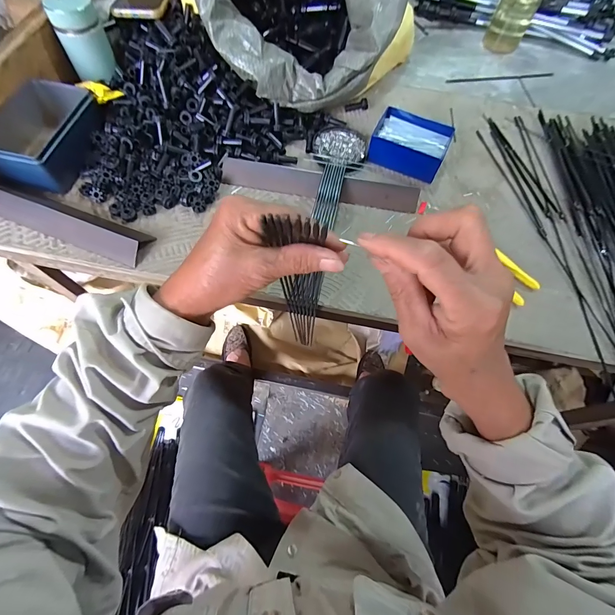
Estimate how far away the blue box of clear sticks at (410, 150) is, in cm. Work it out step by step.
Edge pixels: (373, 131), (444, 157)
Physical size ≈ 11.7 cm
Size in the image = √((444 − 373)² + (157 − 131)²) = 76 px
Focal length ≈ 330 px
Depth = focal length × physical size / size in the image = 330 × 11.7 / 76 = 50.8 cm
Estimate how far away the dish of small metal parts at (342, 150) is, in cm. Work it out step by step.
Edge pixels: (312, 149), (366, 149)
Physical size ≈ 8.5 cm
Size in the image = 366 − 312 = 54 px
Depth = focal length × physical size / size in the image = 330 × 8.5 / 54 = 51.9 cm
